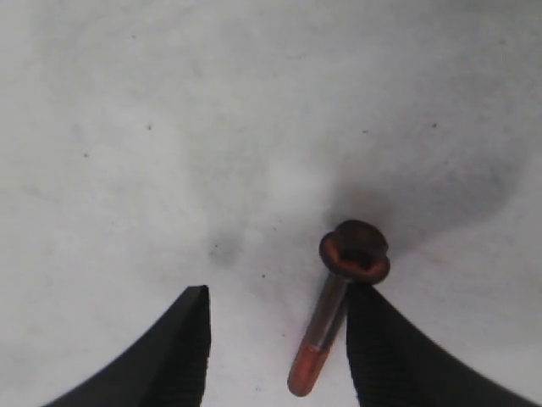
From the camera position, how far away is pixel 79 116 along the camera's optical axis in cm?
11.9

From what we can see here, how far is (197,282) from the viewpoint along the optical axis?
0.140 m

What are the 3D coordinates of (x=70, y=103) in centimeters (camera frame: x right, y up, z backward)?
(-5.7, 2.3, -11.7)

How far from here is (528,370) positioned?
0.473 feet

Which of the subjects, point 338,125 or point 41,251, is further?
point 41,251

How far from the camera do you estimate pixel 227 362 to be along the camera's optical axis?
155 millimetres

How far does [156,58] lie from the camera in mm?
110

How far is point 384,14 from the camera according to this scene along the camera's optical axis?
100mm

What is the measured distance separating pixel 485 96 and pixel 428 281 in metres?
0.059

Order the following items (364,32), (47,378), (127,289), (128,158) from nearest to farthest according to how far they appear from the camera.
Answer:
(364,32) < (128,158) < (127,289) < (47,378)

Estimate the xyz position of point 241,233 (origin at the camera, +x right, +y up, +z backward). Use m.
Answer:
(-0.011, -0.015, -0.131)

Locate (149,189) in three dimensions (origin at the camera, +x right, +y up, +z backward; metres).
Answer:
(-0.038, -0.001, -0.127)

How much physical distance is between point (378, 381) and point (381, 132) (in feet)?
0.202

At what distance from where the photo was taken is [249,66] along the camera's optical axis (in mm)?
109

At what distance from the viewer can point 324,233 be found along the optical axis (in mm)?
128

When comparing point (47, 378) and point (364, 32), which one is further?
point (47, 378)

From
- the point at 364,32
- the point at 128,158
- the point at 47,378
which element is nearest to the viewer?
the point at 364,32

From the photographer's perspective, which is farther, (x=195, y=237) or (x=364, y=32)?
(x=195, y=237)

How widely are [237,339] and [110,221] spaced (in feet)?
0.200

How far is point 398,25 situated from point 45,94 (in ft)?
0.315

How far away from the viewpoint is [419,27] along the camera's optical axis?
0.101 m

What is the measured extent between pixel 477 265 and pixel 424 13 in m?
0.076

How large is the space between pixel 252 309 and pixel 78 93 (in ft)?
0.285
